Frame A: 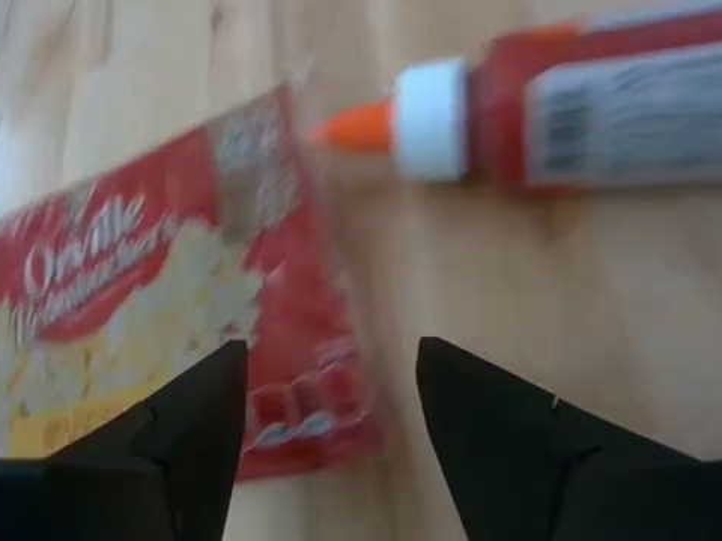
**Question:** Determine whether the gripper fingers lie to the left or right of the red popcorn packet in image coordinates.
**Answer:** right

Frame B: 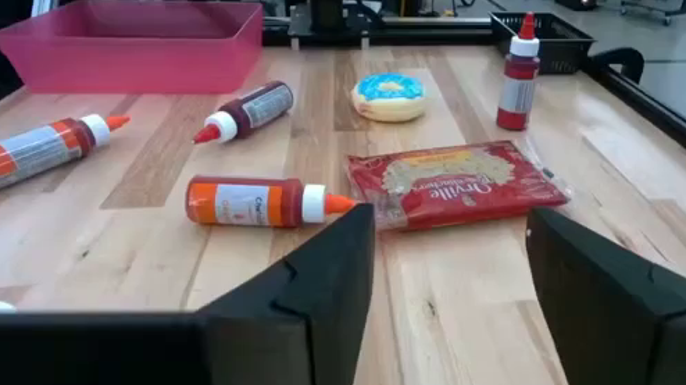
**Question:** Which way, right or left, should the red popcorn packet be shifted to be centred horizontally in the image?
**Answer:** left

